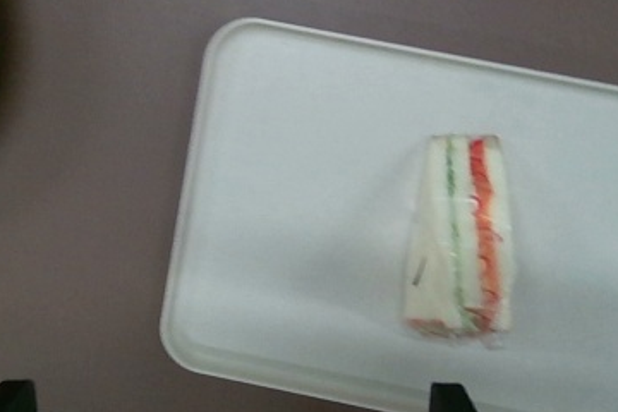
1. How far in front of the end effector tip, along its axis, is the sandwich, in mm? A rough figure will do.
261 millimetres.
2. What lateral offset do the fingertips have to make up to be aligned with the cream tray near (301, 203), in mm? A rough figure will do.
24 millimetres to the right.
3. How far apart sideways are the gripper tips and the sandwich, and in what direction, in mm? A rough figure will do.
126 millimetres to the right.
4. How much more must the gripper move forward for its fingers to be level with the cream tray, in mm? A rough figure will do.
326 millimetres.
